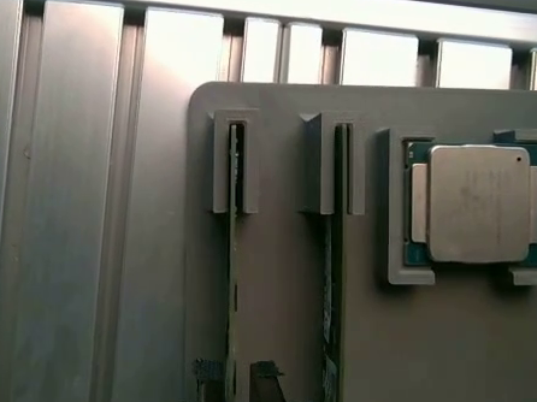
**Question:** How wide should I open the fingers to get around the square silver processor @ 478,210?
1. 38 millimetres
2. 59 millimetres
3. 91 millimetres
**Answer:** 1

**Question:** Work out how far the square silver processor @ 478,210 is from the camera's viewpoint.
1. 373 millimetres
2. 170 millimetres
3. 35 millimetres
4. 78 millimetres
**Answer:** 2

